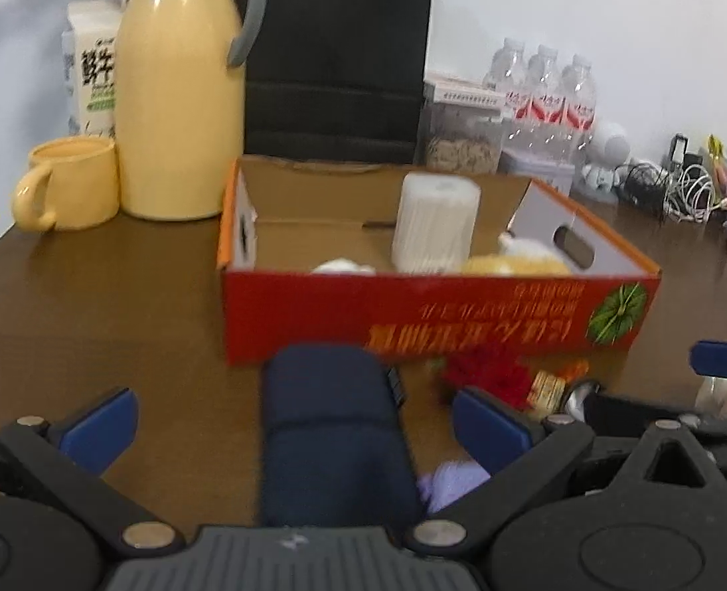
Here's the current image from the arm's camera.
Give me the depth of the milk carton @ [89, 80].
454mm.

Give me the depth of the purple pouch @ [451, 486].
206mm.

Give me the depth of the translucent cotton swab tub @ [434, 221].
410mm.

